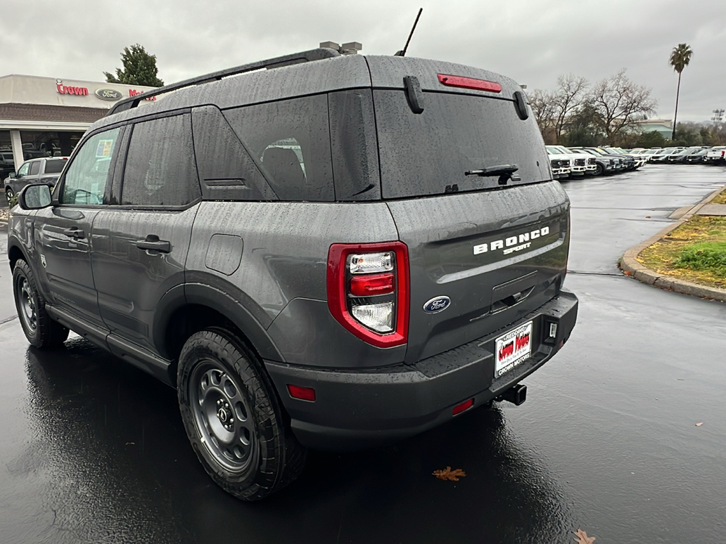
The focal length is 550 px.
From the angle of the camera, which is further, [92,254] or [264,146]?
[92,254]

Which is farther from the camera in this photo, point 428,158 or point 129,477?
point 129,477

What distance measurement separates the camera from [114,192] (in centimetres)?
342

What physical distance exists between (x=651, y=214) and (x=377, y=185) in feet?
44.9

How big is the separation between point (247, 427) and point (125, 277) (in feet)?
4.11

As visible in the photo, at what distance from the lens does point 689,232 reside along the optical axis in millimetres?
10328

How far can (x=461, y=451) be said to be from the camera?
10.7 ft

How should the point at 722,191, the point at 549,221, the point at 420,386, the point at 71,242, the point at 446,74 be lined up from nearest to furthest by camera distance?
the point at 420,386 < the point at 446,74 < the point at 549,221 < the point at 71,242 < the point at 722,191

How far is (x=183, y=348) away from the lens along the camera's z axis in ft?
9.32

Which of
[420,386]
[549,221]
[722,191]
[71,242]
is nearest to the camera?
[420,386]

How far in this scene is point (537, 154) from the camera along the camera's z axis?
11.1ft

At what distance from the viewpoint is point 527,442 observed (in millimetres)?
3361

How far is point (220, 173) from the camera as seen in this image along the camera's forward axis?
2705mm

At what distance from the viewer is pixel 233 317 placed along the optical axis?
2482 mm

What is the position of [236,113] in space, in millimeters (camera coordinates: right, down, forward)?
(-621, -777, 2675)

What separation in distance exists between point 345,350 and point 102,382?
282 cm

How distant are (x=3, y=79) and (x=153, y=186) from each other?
46.5 meters

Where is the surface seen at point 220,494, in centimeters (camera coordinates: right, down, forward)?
(-74, 116, 281)

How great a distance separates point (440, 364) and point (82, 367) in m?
3.42

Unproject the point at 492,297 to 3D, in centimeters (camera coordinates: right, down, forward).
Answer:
(61, 12, 270)

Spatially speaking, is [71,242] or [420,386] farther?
[71,242]

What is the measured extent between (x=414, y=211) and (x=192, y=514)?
5.97 ft

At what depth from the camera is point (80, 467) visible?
3.02m
